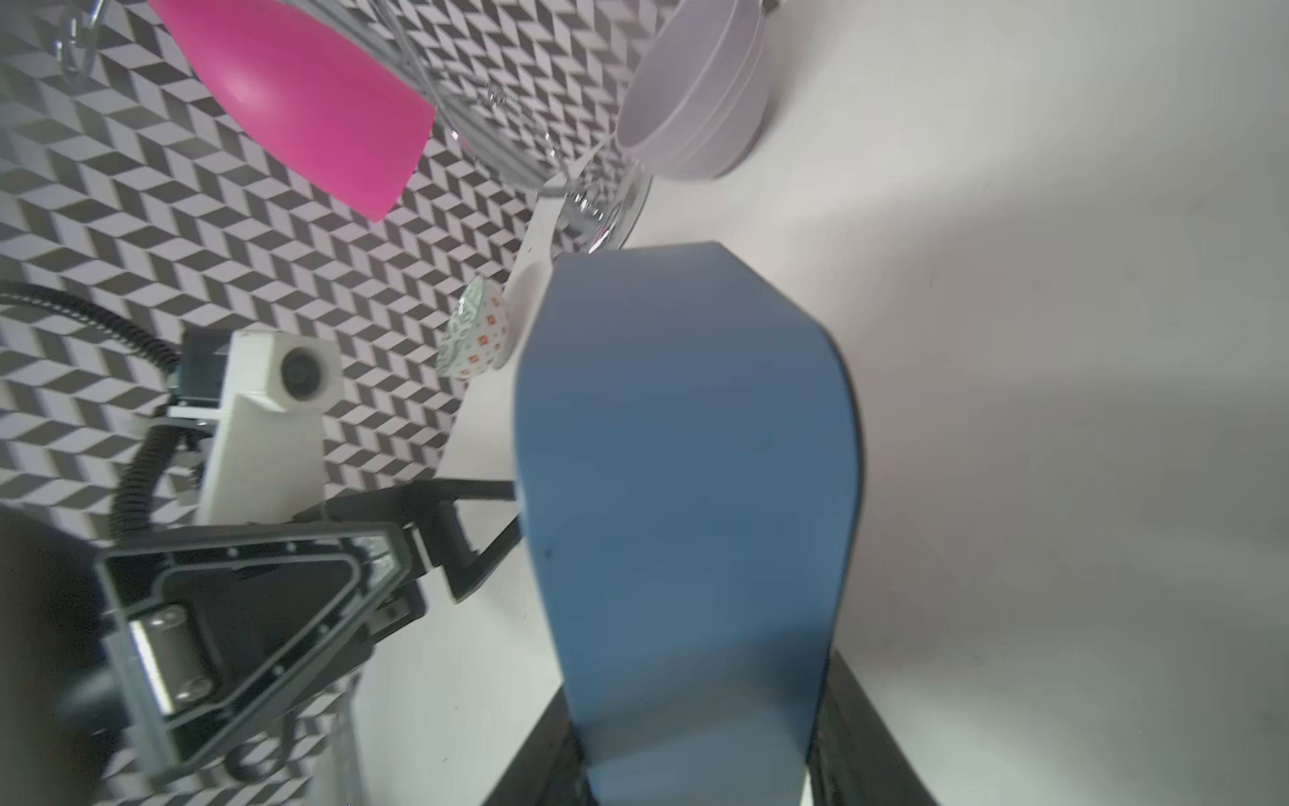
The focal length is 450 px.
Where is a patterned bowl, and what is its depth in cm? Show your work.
Position in the image: (472, 345)
Edges: (462, 379), (498, 286)
Span in pixels = sqrt((498 - 462)^2 + (379 - 286)^2) = 100 px
Real span ≈ 10.3 cm
Depth = focal length * real span / span in pixels = 450 * 10.3 / 100 = 46.4 cm
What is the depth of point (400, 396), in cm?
60.5
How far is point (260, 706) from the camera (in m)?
0.136
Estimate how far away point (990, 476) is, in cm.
14.2
